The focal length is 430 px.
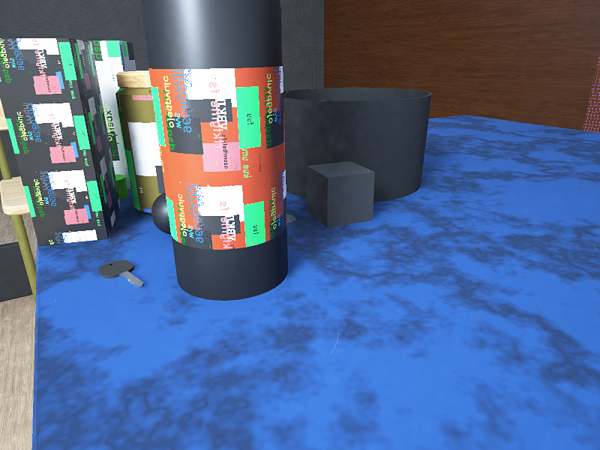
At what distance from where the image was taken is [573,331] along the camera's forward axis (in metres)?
0.266

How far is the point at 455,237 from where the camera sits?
405 mm

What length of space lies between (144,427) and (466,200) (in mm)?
423

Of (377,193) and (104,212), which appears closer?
(104,212)

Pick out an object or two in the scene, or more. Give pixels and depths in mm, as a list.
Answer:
- pot (358,135): 471 mm
- key (119,271): 344 mm
- box (59,137): 370 mm
- block (340,193): 423 mm

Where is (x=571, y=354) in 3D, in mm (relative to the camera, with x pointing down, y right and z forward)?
(74, 156, 247)

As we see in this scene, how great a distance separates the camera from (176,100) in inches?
10.20

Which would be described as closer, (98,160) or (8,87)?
(8,87)

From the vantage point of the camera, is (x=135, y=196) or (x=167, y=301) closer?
(x=167, y=301)

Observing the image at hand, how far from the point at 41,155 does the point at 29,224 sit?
2.472 m

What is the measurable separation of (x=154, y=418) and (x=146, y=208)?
0.294 meters

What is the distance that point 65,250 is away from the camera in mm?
390

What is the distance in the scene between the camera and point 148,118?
423mm

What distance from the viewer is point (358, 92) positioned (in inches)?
25.15

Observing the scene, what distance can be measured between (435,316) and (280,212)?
0.127m

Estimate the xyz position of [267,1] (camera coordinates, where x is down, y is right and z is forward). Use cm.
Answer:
(-13.2, -1.9, 25.4)

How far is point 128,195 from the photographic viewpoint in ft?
1.776

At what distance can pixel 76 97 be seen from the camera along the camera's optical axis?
362 millimetres
